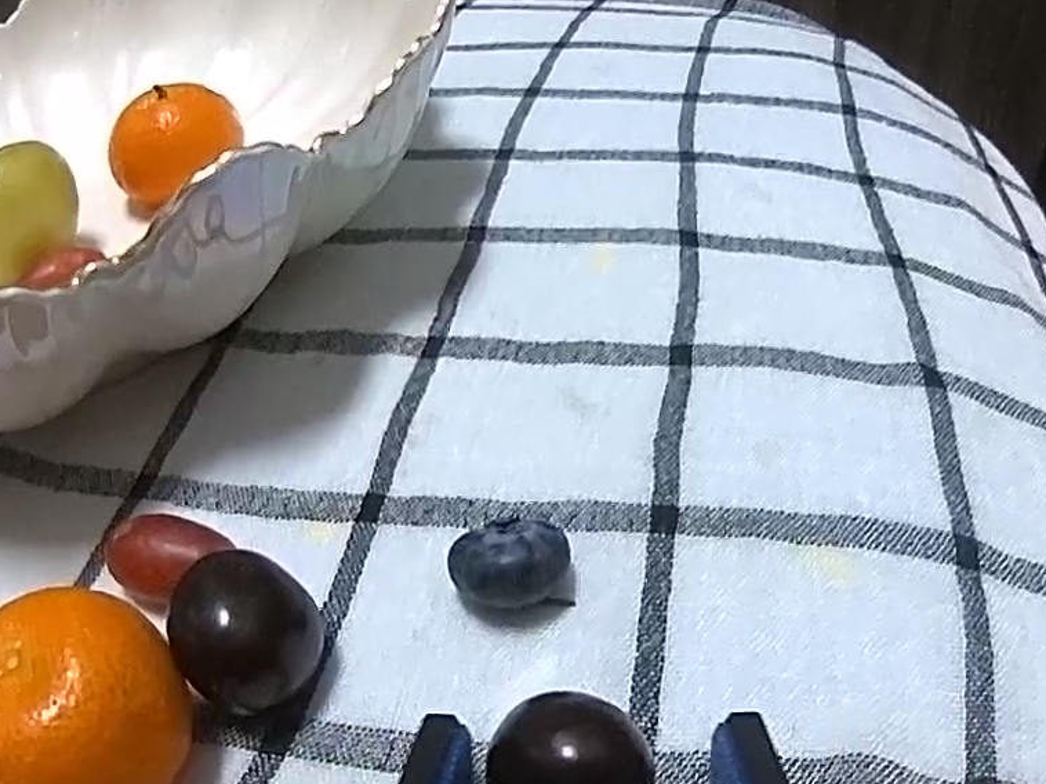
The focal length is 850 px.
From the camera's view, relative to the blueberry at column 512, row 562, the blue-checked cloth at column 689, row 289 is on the right.
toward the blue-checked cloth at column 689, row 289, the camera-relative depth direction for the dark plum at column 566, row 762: farther
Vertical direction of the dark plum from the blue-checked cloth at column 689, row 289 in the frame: down
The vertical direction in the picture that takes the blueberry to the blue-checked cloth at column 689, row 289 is up.
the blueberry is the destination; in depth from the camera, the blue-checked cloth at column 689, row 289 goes closer
